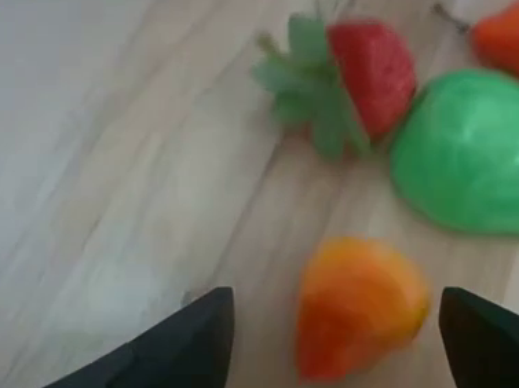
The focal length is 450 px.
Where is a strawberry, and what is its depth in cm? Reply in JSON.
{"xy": [339, 81], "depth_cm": 10.7}
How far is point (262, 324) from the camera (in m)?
0.114
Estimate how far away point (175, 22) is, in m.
0.135
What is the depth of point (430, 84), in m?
0.127
